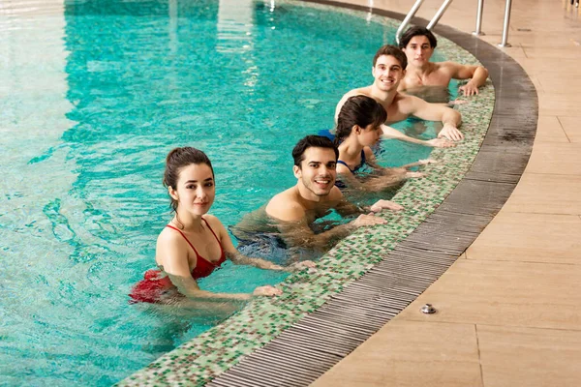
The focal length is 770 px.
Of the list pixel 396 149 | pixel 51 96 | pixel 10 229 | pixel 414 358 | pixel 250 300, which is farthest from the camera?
pixel 51 96

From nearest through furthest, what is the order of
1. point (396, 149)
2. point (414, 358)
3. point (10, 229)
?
1. point (414, 358)
2. point (10, 229)
3. point (396, 149)

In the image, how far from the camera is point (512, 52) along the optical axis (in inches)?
346

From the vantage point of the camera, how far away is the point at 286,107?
7.54m

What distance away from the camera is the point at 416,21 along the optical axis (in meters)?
10.8

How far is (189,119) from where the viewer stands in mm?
7188

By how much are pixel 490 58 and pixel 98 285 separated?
5.63 meters

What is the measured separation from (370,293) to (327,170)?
1.03 meters

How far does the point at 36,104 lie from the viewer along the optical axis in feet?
24.6

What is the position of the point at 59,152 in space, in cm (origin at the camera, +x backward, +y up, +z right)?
(-635, 34, -189)

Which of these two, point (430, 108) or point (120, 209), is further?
point (430, 108)

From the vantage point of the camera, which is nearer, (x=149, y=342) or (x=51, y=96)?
(x=149, y=342)

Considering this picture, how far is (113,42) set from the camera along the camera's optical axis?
10.1 m

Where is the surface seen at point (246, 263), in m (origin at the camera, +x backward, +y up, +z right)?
(-4.08, -0.37, -0.23)

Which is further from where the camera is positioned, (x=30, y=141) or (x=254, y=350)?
(x=30, y=141)

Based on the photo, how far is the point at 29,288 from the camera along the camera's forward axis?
4273 millimetres

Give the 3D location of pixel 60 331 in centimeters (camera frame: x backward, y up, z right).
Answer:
(-387, -69, -115)

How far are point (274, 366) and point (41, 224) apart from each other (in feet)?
9.05

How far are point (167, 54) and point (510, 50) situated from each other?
4085mm

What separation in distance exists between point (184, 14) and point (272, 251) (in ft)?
26.7

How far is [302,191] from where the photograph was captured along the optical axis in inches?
178

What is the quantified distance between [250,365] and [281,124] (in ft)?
14.5

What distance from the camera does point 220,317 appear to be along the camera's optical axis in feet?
12.0
